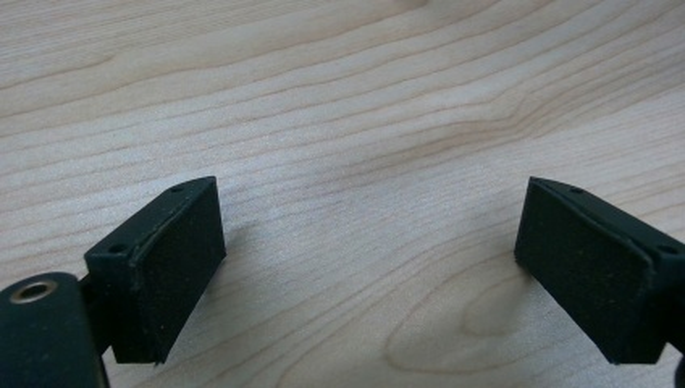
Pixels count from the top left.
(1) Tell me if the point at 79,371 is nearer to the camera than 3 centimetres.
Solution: no
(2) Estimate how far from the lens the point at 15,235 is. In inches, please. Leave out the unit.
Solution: 4.0
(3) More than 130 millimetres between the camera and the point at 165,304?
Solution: no
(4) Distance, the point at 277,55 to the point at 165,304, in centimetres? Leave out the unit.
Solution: 9.9
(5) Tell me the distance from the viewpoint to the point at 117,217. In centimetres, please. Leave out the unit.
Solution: 10.3
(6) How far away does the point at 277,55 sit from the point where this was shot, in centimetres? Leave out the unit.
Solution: 13.1
